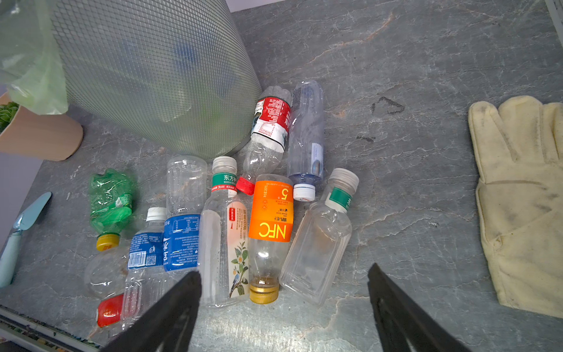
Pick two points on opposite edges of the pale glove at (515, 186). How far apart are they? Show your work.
Real size ≈ 24.9 cm
Opposite edges: (515, 96), (515, 308)
Apparent size = 308 − 96 = 212 px
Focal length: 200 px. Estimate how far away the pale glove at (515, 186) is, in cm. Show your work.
Depth = focal length × real size ÷ apparent size = 200 × 24.9 ÷ 212 = 23.5 cm
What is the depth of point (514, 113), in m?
0.263
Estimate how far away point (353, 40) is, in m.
0.386
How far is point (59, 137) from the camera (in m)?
0.478
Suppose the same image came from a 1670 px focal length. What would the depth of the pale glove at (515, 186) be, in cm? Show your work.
Depth = focal length × real size ÷ apparent size = 1670 × 24.9 ÷ 212 = 196.1 cm
